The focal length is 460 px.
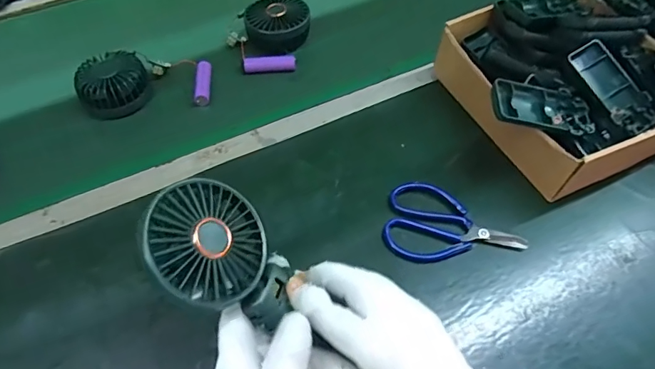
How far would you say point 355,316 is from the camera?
31.1cm

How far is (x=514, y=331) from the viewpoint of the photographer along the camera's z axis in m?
0.406

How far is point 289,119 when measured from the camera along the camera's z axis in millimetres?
536

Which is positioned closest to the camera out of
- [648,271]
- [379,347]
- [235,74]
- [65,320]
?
[379,347]

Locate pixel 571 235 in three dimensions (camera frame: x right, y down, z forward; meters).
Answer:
(0.228, 0.048, 0.454)

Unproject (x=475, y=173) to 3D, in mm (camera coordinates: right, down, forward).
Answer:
(155, -11, 502)

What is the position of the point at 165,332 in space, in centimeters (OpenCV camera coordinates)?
(-14.3, 13.0, 39.6)

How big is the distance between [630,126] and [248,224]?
14.32 inches

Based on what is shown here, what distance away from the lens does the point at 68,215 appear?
1.517 ft

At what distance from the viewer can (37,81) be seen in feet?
2.337

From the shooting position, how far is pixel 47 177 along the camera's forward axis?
1.778 ft

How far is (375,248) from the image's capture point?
441 mm

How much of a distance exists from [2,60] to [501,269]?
2.486 feet

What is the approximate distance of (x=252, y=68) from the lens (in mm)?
584

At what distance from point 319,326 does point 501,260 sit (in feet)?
0.695

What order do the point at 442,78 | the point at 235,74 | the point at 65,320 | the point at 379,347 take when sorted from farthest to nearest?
the point at 235,74 → the point at 442,78 → the point at 65,320 → the point at 379,347

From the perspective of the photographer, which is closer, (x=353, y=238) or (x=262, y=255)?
(x=262, y=255)

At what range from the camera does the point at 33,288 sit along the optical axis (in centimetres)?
40.5

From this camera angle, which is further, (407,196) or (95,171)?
(95,171)

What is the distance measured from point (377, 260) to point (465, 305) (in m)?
0.084

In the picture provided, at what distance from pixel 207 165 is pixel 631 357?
1.385 feet

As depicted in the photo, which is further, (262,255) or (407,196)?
(407,196)

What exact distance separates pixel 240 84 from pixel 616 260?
477 mm
